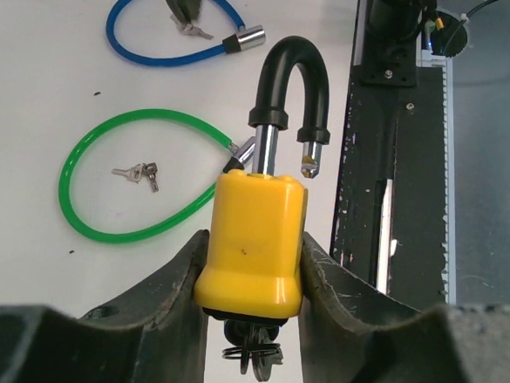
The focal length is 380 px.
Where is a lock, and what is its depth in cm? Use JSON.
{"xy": [247, 287], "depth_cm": 9.0}
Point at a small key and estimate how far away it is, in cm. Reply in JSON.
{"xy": [149, 167], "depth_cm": 48.0}
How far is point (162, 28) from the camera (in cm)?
57.9
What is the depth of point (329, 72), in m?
0.52
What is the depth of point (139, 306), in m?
0.08
